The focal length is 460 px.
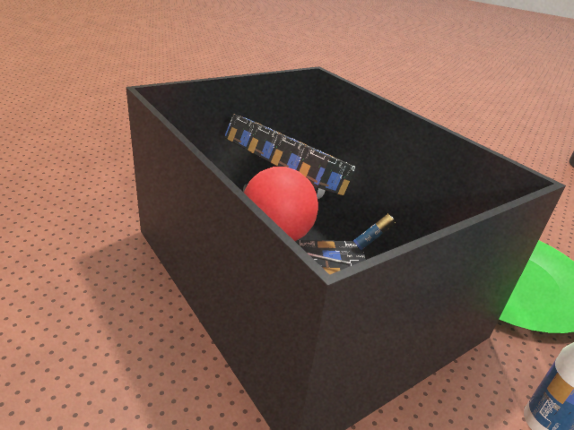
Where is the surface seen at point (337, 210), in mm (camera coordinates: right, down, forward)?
(83, -8, 753)

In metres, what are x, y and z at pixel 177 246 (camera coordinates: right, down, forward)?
(-0.132, 0.038, 0.549)

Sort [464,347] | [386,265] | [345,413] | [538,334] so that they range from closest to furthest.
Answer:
[386,265] → [345,413] → [464,347] → [538,334]

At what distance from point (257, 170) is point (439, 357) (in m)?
0.394

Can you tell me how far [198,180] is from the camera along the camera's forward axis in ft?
1.438

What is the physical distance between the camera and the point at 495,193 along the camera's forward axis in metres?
0.507

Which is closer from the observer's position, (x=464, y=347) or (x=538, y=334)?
(x=464, y=347)

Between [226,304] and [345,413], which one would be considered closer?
[345,413]

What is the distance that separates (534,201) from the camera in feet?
1.388

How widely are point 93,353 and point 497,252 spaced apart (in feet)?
1.411

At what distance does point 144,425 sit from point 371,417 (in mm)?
223

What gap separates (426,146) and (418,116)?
0.040m

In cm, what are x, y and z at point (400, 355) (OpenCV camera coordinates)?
(10.7, 13.2, 43.2)

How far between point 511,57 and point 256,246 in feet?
6.189

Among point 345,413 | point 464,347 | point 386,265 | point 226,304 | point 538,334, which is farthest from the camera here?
point 538,334

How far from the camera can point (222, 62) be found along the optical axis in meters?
1.434

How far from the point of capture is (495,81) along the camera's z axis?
5.061 feet

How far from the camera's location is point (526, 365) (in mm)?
541

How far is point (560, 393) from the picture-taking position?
0.434 metres

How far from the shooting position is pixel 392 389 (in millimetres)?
467

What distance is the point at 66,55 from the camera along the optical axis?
1.339 meters

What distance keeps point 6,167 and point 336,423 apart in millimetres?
706

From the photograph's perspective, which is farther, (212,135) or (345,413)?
(212,135)
